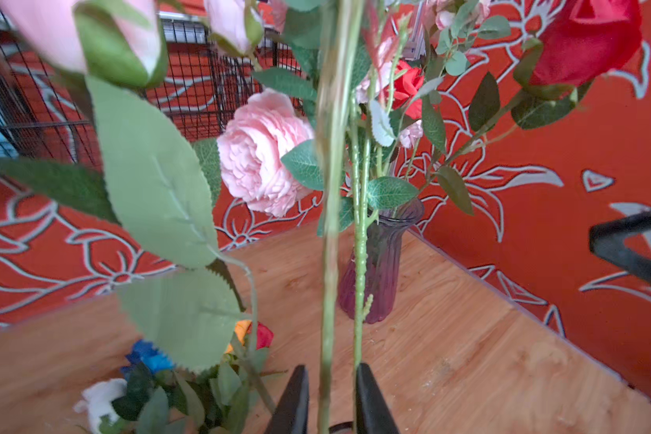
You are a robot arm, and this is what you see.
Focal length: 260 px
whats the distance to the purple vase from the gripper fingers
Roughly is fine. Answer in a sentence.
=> Distance from the claw tips to the purple vase is estimated at 313mm.
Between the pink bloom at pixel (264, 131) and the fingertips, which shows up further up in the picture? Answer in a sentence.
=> The pink bloom at pixel (264, 131) is further up in the picture.
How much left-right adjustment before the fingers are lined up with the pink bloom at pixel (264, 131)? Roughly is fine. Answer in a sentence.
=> Laterally, the pink bloom at pixel (264, 131) lies away from the gripper tips by 37mm to the left.
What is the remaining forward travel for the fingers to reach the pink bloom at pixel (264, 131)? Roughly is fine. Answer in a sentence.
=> In the gripper's forward direction, the gap from the tips to the pink bloom at pixel (264, 131) measures 105mm.
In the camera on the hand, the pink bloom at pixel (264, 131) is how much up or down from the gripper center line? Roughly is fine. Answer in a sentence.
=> In the eye-in-hand camera, the up/down gap between the gripper's aim and the pink bloom at pixel (264, 131) is 64mm up.
